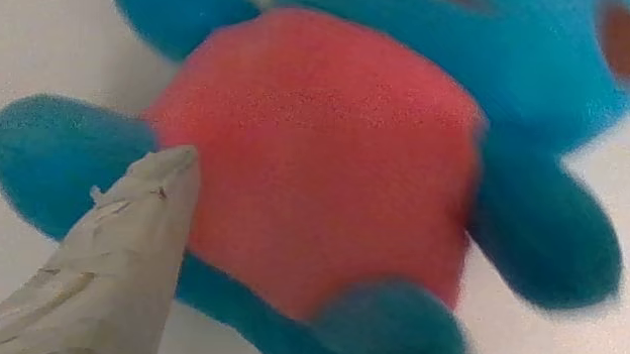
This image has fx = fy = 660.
The distance from the camera to the blue plush toy near (410, 112) is 13.7 centimetres.
The spot at pixel (397, 264) appears at a camera distance of 13.2 centimetres.
The image puts the spot at pixel (481, 197) at a depth of 13.2 centimetres.
When the spot at pixel (329, 217) and the spot at pixel (70, 33) are compared by camera distance, the farther is the spot at pixel (70, 33).
The spot at pixel (363, 242) has a depth from the camera of 13.2 centimetres.
The camera sees the spot at pixel (355, 107) at a depth of 13.7 centimetres.
A string stretched from the blue plush toy near (410, 112) to the spot at pixel (355, 107) would measure 1.1 centimetres.
The distance between the lens and the spot at pixel (442, 31) is 14.3 centimetres.
